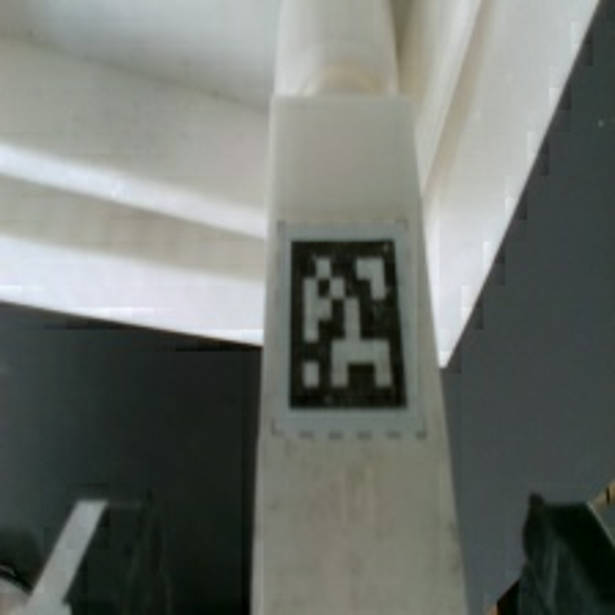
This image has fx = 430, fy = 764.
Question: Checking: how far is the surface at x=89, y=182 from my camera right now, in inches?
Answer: About 5.1 inches.

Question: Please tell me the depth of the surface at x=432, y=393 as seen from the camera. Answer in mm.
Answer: Around 79 millimetres.

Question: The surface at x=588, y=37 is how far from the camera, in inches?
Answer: Its depth is about 5.1 inches.

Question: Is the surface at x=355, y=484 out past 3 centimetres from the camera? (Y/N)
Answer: Y

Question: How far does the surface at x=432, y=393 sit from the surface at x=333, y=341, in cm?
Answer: Around 1.9 centimetres, point to point.

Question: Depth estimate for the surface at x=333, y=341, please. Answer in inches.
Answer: Maybe 3.3 inches.

